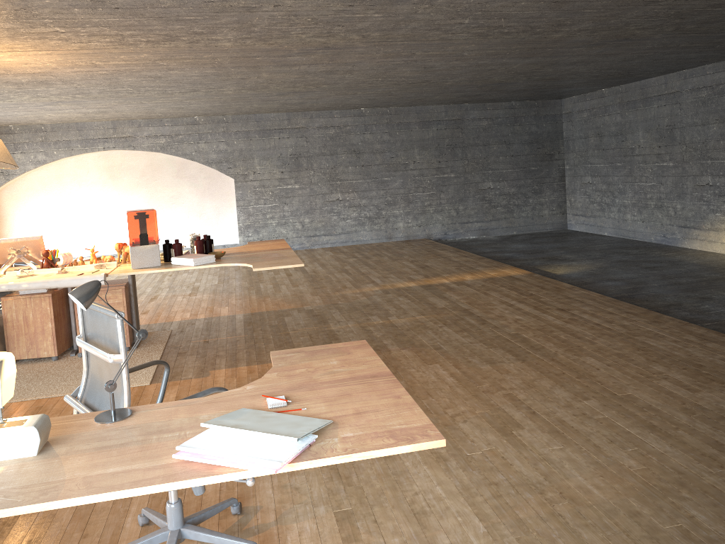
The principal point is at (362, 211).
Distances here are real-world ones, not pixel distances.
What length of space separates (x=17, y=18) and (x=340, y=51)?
2.74 m

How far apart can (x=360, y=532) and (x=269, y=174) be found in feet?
30.3

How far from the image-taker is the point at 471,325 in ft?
17.7

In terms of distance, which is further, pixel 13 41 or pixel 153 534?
pixel 13 41

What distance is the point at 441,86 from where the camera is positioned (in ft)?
29.7

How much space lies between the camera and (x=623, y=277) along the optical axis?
7.42m

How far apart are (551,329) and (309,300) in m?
2.78

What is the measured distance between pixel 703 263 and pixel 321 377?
7373 mm

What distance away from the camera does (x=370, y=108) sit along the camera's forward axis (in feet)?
37.9

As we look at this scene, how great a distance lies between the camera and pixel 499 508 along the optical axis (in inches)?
100.0

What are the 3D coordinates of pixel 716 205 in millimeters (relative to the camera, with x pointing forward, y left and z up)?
(8635, -4887, 76)

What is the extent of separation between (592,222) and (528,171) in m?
1.56

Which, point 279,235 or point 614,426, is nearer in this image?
point 614,426

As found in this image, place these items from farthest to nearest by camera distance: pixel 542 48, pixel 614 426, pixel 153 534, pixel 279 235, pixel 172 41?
1. pixel 279 235
2. pixel 542 48
3. pixel 172 41
4. pixel 614 426
5. pixel 153 534

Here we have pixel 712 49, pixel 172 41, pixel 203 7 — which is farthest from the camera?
pixel 712 49

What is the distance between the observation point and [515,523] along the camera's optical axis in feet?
7.98

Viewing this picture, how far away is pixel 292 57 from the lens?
5992 millimetres

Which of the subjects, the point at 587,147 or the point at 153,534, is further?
the point at 587,147

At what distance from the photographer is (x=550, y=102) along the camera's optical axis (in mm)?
12353

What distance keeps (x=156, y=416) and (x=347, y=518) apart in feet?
3.65

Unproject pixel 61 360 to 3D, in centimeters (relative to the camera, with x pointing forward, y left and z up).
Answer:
(515, 247, -123)

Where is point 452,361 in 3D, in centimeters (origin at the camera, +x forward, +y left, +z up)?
(446, -64, -107)

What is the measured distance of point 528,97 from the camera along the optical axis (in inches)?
454
